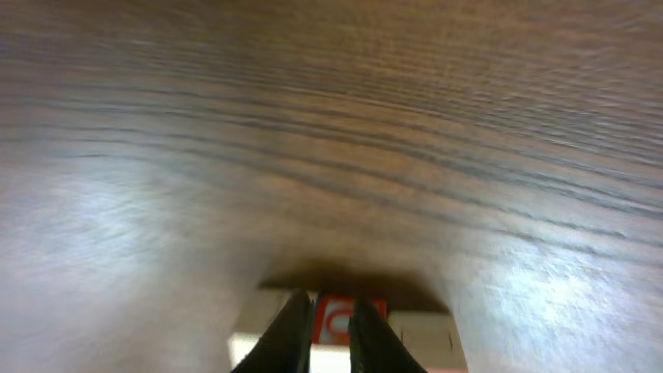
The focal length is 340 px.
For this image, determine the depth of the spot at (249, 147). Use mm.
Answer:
130
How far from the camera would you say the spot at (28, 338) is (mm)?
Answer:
193
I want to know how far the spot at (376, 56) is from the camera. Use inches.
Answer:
4.4
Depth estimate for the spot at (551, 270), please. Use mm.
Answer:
133
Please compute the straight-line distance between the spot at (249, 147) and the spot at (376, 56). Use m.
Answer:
0.058
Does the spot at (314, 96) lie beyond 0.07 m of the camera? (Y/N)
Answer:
Y.
